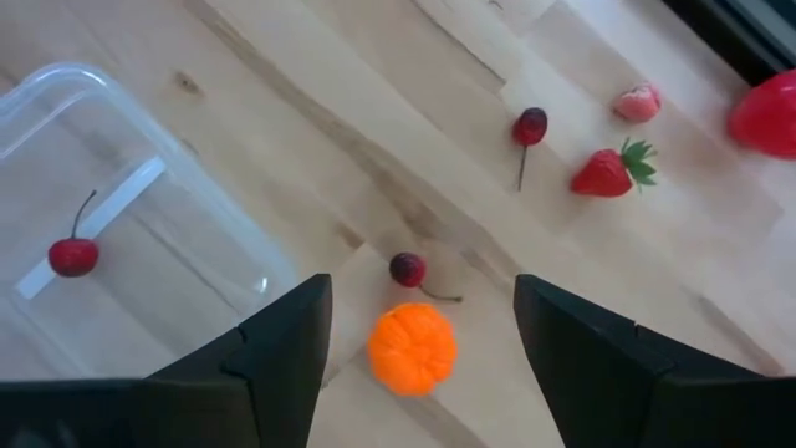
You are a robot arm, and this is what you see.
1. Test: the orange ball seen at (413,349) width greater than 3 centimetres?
yes
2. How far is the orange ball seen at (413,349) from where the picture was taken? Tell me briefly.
In this image, the depth of the orange ball seen at (413,349) is roughly 22.4 centimetres.
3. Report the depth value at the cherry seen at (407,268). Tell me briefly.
The range from the camera to the cherry seen at (407,268) is 24.4 centimetres.
